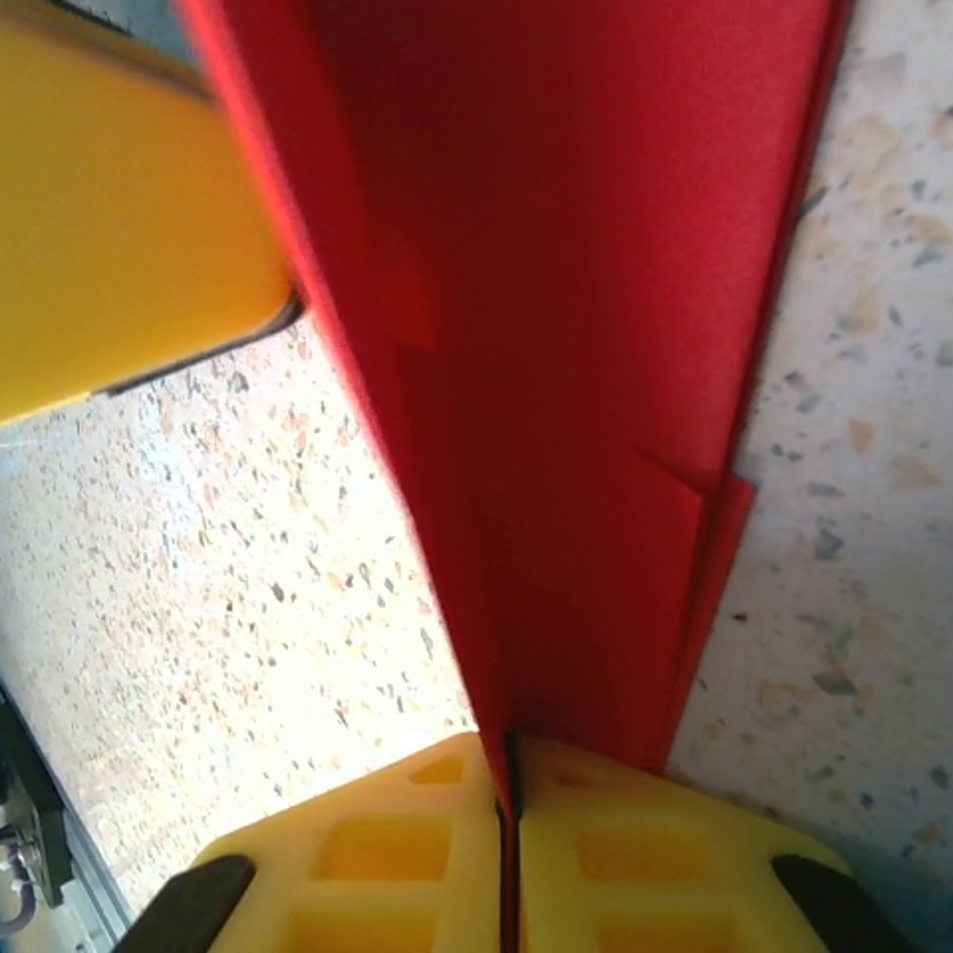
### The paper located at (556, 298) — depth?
7.3 centimetres

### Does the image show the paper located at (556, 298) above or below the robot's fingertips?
above

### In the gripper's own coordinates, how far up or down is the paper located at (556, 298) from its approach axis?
5.6 centimetres up

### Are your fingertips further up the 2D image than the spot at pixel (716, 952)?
yes

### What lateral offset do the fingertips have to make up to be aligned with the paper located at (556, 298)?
0.4 centimetres to the right

